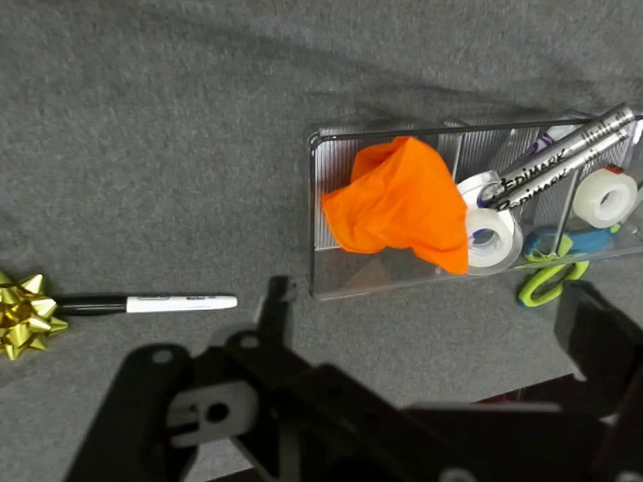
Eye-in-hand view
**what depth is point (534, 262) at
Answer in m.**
About 0.46 meters

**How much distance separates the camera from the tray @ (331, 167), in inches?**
About 15 inches

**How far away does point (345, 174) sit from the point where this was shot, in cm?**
About 38 centimeters

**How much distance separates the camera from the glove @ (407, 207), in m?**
About 0.34 meters

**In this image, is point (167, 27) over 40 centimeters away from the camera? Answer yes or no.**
No

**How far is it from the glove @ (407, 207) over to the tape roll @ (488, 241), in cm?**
About 10 centimeters

